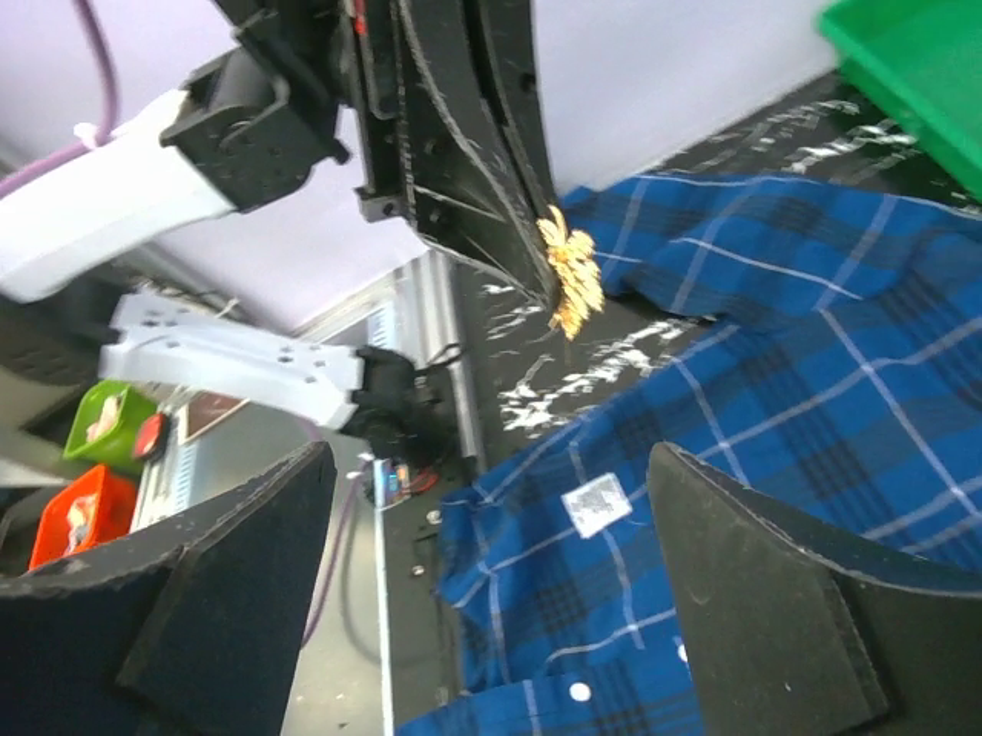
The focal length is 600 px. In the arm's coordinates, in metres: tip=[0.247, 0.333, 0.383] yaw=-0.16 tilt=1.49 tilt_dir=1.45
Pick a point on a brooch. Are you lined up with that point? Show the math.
Brooch: at (570, 276)
Spot straight below the gripper: (743, 662)
Offset right in the image ≈ 0.016 m, after correcting for the viewing angle (in raw pixels, the point is left of the landing spot)
Offset up in the image ≈ 0.076 m
Image right, in the arm's axes = (cos(yaw), sin(yaw)) = (cos(-0.16), sin(-0.16)) = (0.987, -0.159)
Image up, in the arm's axes = (-sin(yaw), cos(yaw)) = (0.159, 0.987)
Move = offset right × image right + offset up × image up = 0.016 × (0.987, -0.159) + 0.076 × (0.159, 0.987) = (0.028, 0.072) m
Goal = tip + move = (0.247, 0.333) + (0.028, 0.072) = (0.275, 0.405) m
Length of the move = √(0.028² + 0.072²) = 0.077 m
Lined up (within 0.02 m)? 0.077 ≥ 0.02, so no
